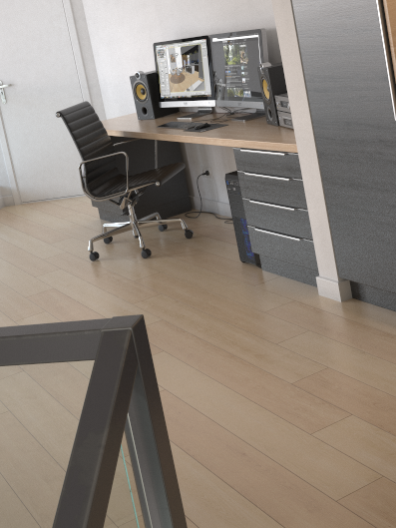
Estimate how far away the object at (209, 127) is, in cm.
537.2
